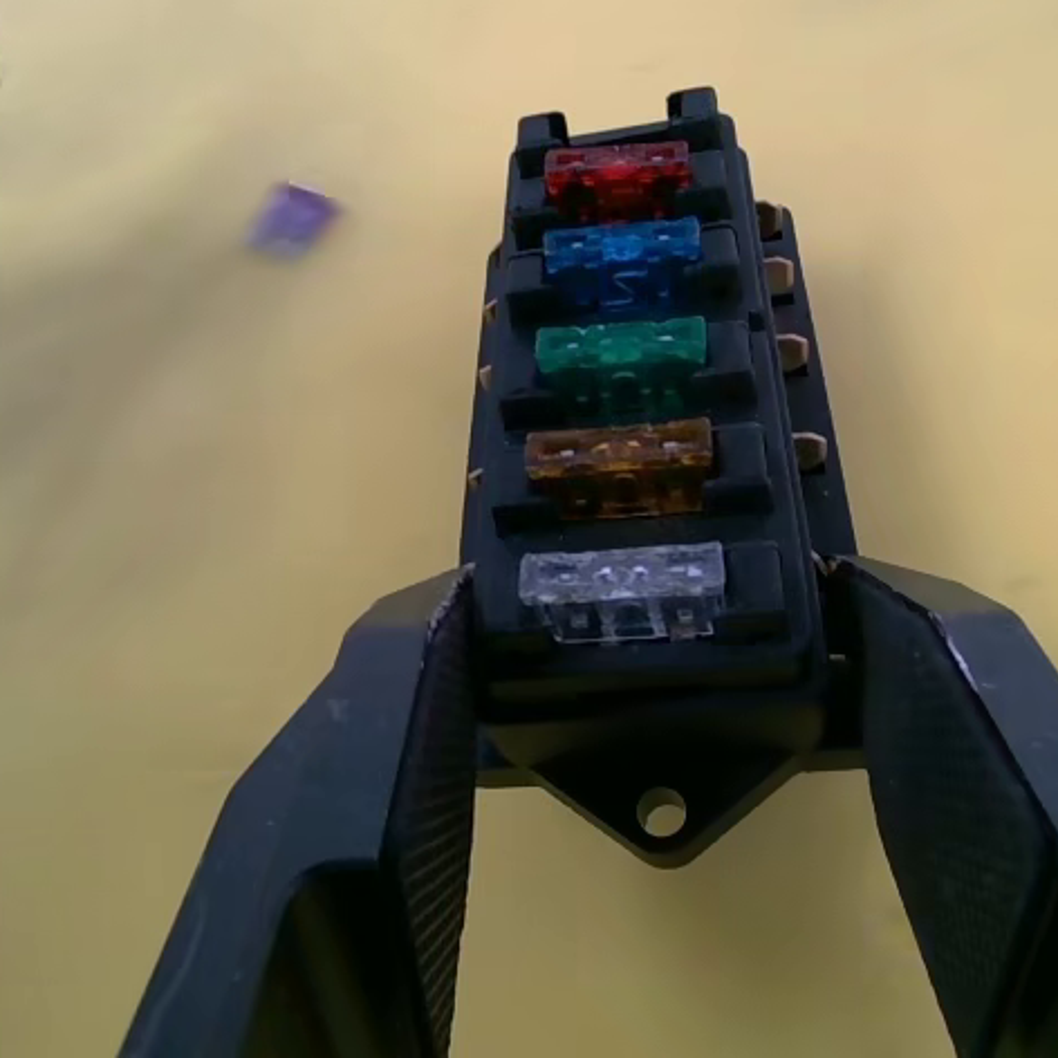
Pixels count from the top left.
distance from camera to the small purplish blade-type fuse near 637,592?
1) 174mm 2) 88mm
2
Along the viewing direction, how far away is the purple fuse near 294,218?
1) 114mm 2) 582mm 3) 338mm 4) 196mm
4
